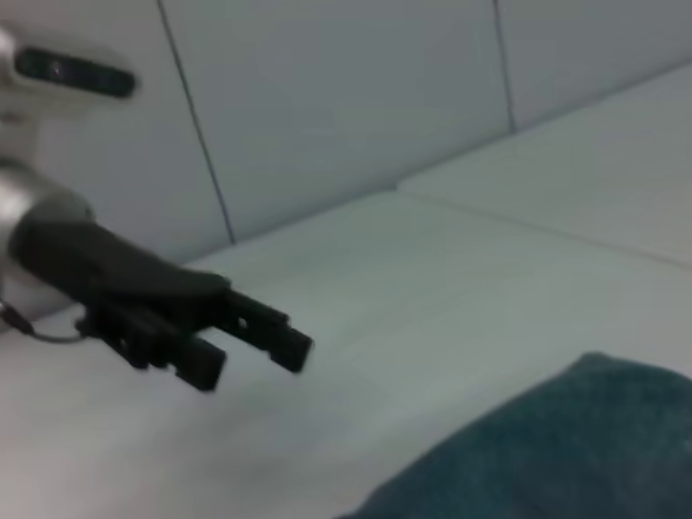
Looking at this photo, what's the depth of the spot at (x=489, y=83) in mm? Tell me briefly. Approximately 1118mm.
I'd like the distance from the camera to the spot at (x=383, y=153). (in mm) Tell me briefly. About 1081mm from the camera.
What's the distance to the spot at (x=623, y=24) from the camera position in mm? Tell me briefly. 1182mm.
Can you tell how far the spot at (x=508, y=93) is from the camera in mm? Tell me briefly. 1135mm, roughly.
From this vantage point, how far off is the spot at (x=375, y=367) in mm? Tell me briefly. Close to 608mm.
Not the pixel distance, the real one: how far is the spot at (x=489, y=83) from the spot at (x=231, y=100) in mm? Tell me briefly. Estimated: 361mm.
